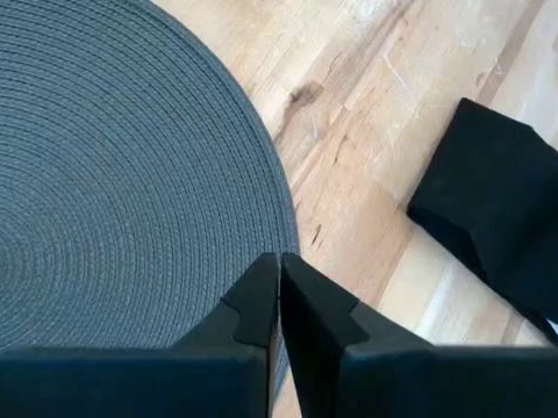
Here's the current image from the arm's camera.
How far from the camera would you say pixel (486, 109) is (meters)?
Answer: 0.342 m
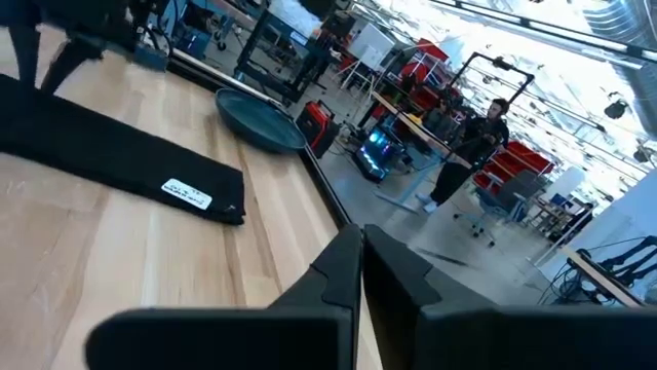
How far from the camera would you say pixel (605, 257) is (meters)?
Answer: 3.268 m
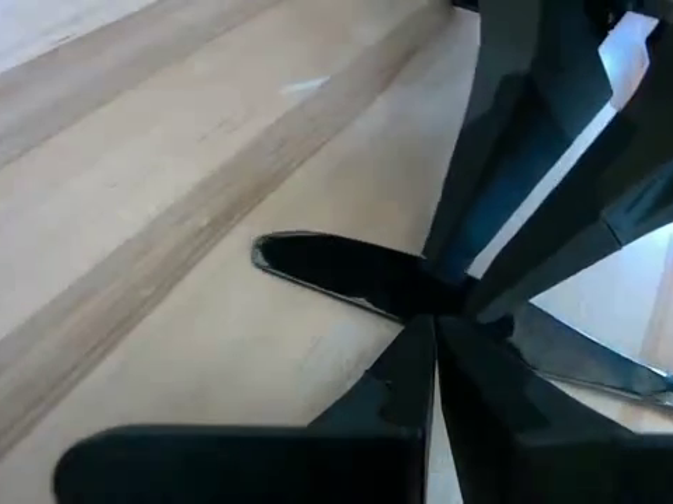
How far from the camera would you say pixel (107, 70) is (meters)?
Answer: 0.131 m
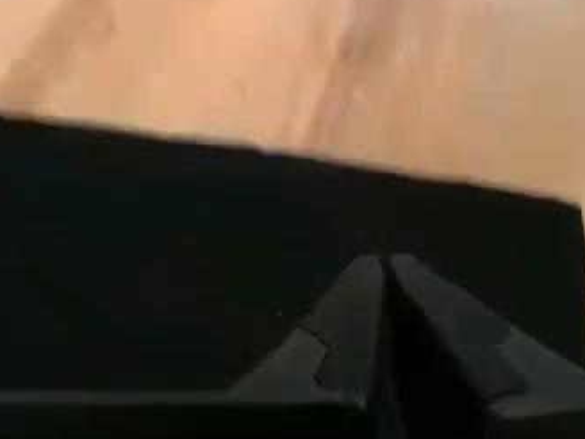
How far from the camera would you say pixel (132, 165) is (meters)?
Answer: 0.190 m
